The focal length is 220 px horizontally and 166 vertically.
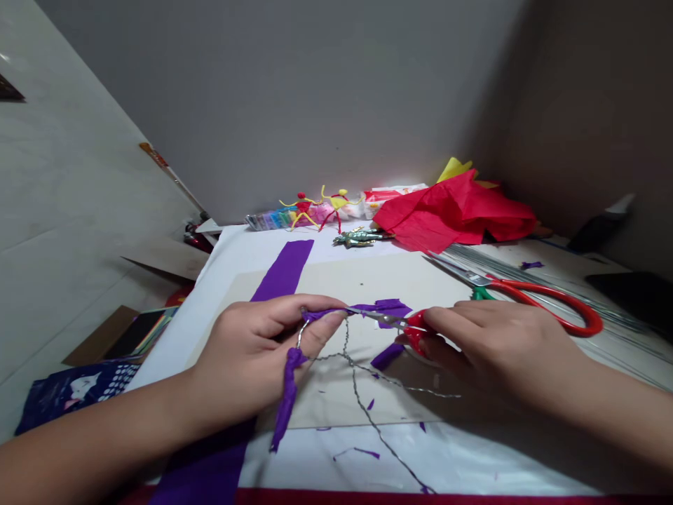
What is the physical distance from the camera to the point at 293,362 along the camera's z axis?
0.117m

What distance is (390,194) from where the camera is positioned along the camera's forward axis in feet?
1.698

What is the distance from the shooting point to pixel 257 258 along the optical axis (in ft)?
1.528

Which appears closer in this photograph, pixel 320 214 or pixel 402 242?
pixel 402 242

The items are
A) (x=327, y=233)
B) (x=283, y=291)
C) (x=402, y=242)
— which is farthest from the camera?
(x=327, y=233)

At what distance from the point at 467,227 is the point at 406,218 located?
11.6 cm

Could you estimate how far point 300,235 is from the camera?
539 mm

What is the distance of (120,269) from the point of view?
1.170 m

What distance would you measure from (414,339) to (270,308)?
12.0 cm

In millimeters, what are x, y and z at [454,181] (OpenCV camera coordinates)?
(229, -184, 424)

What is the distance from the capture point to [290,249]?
18.97 inches

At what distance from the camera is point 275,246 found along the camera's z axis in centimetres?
50.3

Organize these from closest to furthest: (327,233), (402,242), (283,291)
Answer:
(283,291)
(402,242)
(327,233)

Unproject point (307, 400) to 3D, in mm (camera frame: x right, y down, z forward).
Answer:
(-30, 199, 220)

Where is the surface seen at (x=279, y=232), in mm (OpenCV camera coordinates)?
(-150, -68, 570)

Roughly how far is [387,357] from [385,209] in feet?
1.270

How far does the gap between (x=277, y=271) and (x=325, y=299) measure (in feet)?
0.911

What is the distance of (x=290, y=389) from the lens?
4.23 inches

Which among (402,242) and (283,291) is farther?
(402,242)

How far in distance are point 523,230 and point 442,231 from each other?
4.83 inches

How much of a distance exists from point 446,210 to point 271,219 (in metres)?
0.415

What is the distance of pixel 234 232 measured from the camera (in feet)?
2.050

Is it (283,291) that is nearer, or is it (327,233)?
(283,291)
